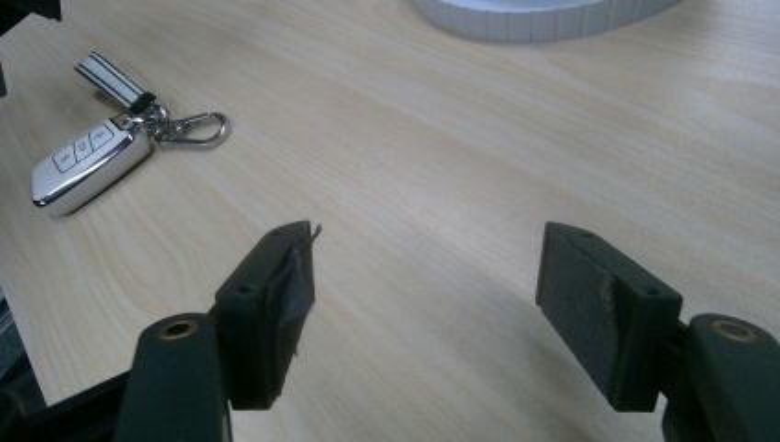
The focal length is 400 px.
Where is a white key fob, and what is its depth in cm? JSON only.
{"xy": [98, 157], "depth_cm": 21.1}
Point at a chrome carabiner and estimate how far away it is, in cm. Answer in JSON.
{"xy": [172, 137], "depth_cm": 21.9}
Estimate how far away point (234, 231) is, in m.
0.182
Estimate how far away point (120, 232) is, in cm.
20.4
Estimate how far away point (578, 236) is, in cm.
8.8
